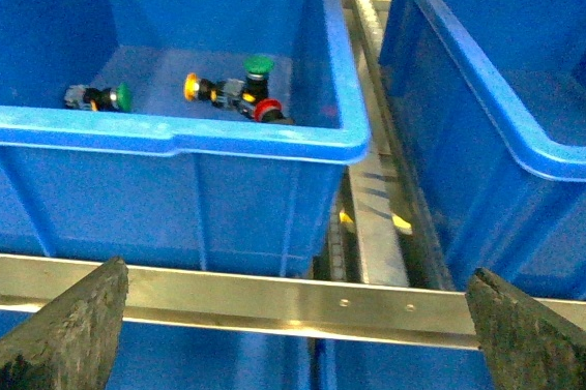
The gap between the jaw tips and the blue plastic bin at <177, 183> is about 21 centimeters.
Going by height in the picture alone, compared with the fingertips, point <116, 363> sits lower.
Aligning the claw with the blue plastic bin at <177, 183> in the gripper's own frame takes 7 centimeters to the left and 8 centimeters down.
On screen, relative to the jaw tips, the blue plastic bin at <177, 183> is higher.
